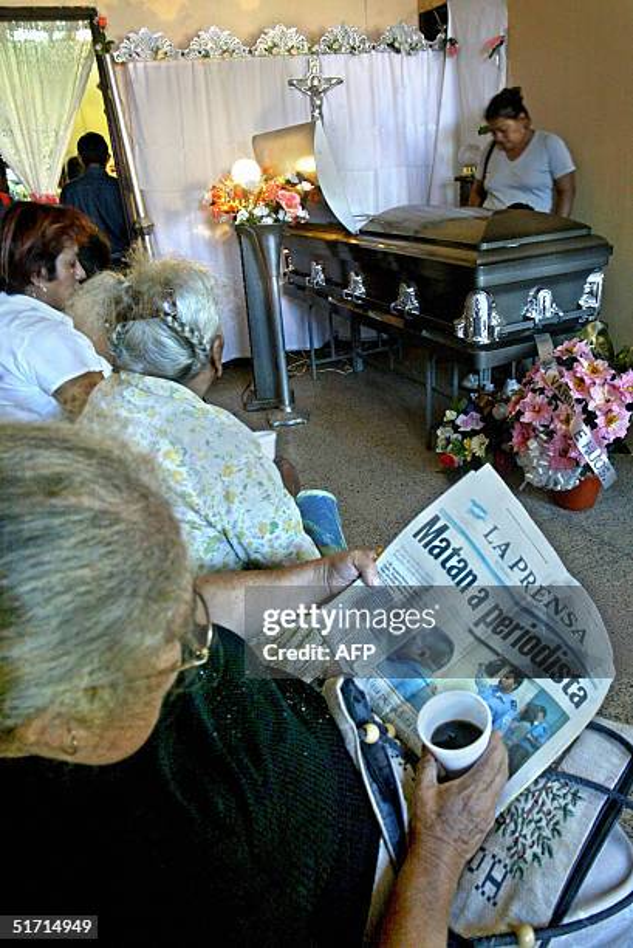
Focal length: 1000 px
In this picture, how far from the camera is the coffin lid at (472,226)? Report lengths in metres. Format: JSON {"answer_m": 4.27}
Find the distance between the spot at (373,776) and the camera. Report lengths in metres. Format: JSON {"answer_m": 2.22}
which one closer to camera, the spot at (361,178) or the spot at (627,223)? Format: JSON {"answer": "spot at (627,223)"}
If you stretched a string from the spot at (361,178) straight to the coffin lid at (472,226), how long would it be? Report lengths in metres. Format: JSON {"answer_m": 2.10}
I'd like to know the distance between the spot at (627,223) and the spot at (534,236). Report lengths in metres. Format: JSON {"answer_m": 0.82}
Report the depth value at the spot at (534,236). Report lengths in metres. Format: JSON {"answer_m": 4.22}
